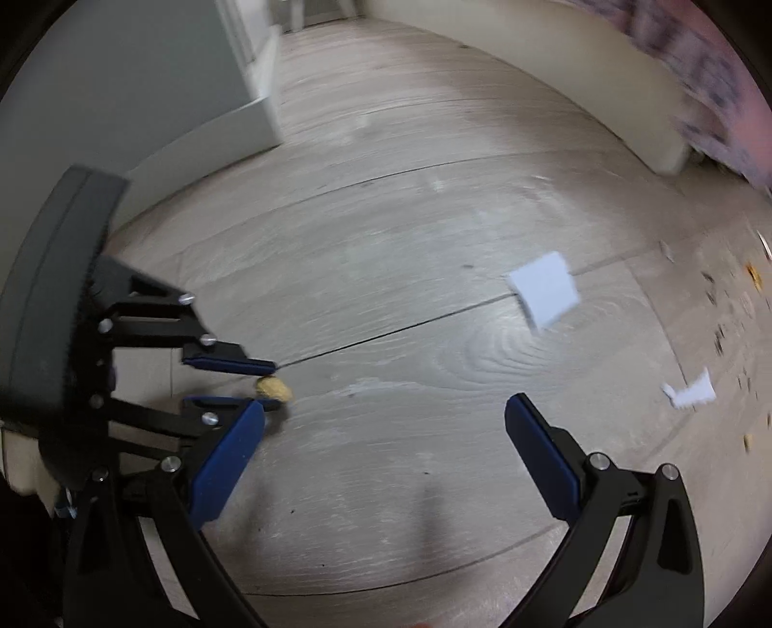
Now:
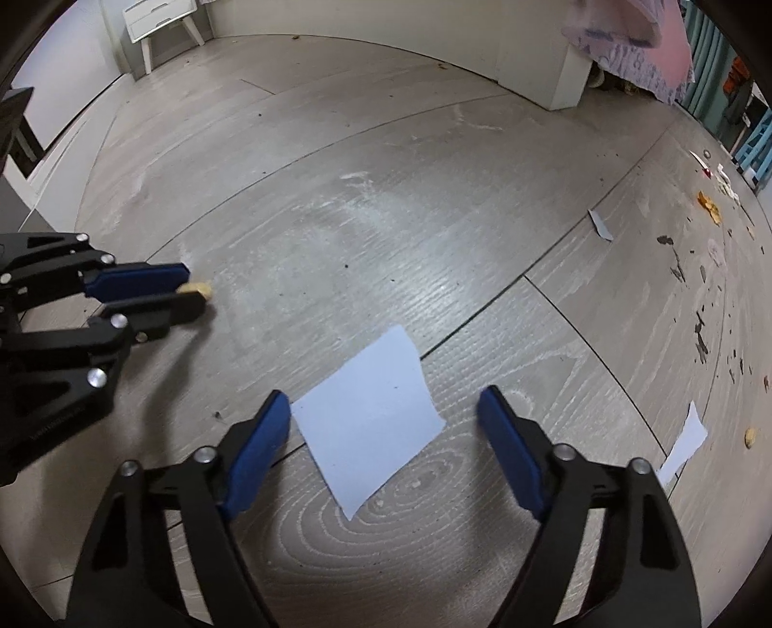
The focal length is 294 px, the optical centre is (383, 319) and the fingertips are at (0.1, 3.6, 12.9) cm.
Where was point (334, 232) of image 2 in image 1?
[534, 203]
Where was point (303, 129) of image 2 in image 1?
[505, 136]
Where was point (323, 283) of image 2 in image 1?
[531, 225]
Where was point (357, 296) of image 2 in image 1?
[548, 236]
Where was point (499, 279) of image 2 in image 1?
[612, 255]
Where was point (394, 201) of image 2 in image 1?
[565, 200]
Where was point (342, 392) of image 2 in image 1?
[539, 273]
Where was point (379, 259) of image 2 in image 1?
[559, 224]
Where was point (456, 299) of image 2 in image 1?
[591, 256]
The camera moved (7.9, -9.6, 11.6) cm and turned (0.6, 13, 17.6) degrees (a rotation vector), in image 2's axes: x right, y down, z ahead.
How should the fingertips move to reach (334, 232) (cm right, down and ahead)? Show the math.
In image 1: (534, 203)
Lens distortion: too large to triangulate
Depth by eye ≈ 16.0 cm
Right of the camera ≈ -2.8 cm
Down from the camera ≈ -4.9 cm
Offset = (right, down, depth) − fingertips = (-2.8, -4.9, 16.0) − (0.1, 3.6, 12.9) = (-2.9, -8.5, 3.1) cm
Would the fingertips close on that exact spot? no
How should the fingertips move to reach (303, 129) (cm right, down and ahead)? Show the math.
In image 1: (505, 136)
Lens distortion: too large to triangulate
Depth by eye ≈ 21.1 cm
Right of the camera ≈ -7.0 cm
Down from the camera ≈ -16.6 cm
Offset = (right, down, depth) − fingertips = (-7.0, -16.6, 21.1) − (0.1, 3.6, 12.9) = (-7.1, -20.2, 8.2) cm
Would the fingertips close on that exact spot? no
